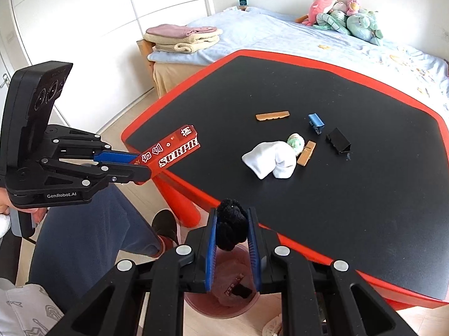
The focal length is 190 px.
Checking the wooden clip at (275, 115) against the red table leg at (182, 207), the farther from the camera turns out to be the red table leg.
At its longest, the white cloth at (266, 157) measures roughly 6.8 cm.
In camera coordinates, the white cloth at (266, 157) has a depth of 23.0 cm.
